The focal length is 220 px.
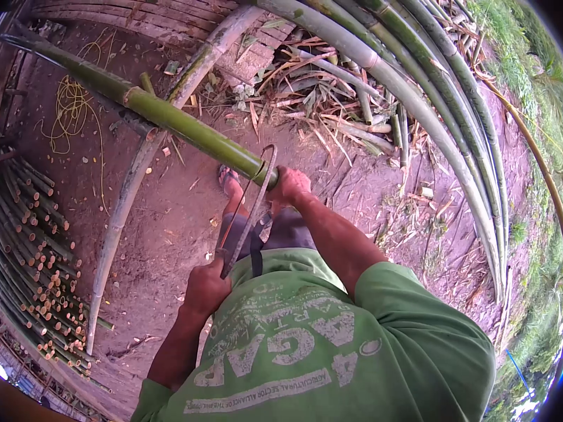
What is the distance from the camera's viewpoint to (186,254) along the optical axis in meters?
1.23

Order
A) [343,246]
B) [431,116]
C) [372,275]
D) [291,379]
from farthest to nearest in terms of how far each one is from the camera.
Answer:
[431,116], [343,246], [372,275], [291,379]

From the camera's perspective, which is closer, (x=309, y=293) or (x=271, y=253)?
(x=309, y=293)

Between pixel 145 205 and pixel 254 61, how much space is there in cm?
105.4

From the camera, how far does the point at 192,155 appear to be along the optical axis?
1.08m

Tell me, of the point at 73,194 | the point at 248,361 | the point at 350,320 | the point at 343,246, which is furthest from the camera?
the point at 73,194

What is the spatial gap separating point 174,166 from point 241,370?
1.14m

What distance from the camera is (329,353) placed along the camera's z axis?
0.558ft

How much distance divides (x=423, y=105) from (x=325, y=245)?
46.6 cm

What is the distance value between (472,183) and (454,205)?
3.419 ft

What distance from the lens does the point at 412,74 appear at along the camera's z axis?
0.44 meters

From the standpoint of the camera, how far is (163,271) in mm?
1217

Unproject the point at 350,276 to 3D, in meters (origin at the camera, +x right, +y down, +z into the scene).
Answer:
(0.111, 0.103, 0.324)

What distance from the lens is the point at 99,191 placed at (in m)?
1.02

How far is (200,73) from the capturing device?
41.7 centimetres

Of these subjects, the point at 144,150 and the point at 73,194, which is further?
the point at 73,194

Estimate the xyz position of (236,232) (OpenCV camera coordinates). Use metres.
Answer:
(-0.208, 0.100, 0.992)

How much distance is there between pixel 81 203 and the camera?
1.03 meters

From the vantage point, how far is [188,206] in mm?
1172

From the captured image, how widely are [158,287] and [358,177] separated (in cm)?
148.8

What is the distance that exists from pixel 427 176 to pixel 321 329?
147.7 centimetres

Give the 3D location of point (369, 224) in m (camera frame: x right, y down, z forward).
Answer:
(0.573, 0.088, 1.336)

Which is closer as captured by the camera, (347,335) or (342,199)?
(347,335)
